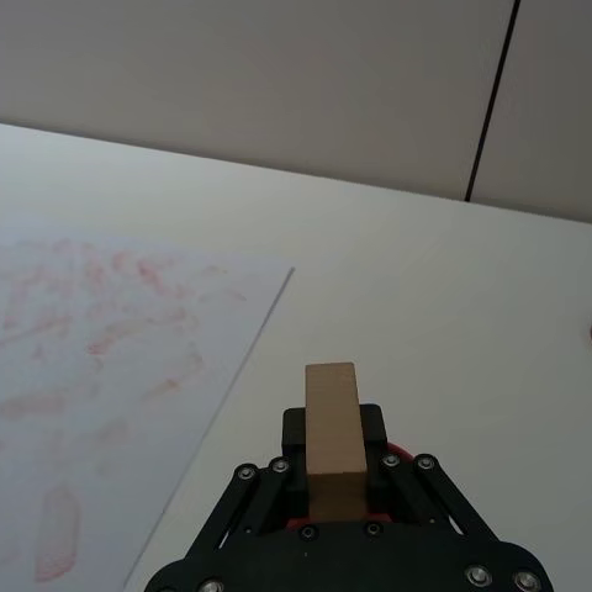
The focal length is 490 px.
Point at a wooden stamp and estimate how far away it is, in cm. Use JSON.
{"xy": [332, 408], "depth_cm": 16.2}
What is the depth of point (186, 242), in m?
0.338
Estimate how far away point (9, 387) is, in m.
0.229
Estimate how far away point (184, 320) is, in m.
0.276
